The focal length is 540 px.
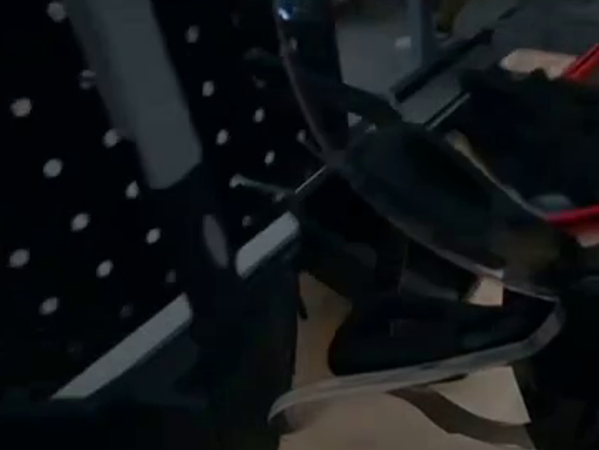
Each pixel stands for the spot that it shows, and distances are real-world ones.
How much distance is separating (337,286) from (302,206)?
5.3 centimetres

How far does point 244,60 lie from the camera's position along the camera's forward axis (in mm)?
327

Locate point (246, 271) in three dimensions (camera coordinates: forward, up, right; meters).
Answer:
(0.375, -0.031, -0.035)

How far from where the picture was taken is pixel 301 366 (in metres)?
0.333

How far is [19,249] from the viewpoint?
10.50 inches

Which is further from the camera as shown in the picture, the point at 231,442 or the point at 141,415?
the point at 231,442

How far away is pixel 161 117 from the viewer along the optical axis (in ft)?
0.621

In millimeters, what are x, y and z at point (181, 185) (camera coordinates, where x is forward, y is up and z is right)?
(198, 14, -42)

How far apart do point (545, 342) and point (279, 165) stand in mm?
302

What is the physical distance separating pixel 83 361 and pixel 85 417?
298mm

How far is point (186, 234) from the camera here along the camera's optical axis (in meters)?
0.208

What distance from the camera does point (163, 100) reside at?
0.615 ft

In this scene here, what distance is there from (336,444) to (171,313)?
0.128m

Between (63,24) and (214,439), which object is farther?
(63,24)

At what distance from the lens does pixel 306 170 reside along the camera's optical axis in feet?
1.288

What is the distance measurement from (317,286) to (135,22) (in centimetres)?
24.6

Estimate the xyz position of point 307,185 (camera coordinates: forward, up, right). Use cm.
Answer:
(32.9, 2.4, 0.6)

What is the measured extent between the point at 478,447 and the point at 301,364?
114mm

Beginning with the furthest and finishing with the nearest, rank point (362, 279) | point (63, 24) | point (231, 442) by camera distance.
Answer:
point (362, 279) → point (63, 24) → point (231, 442)

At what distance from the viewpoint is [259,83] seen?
0.342 metres

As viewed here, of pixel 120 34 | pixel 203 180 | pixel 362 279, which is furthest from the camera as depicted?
pixel 362 279

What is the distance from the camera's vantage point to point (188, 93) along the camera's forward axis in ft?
0.999
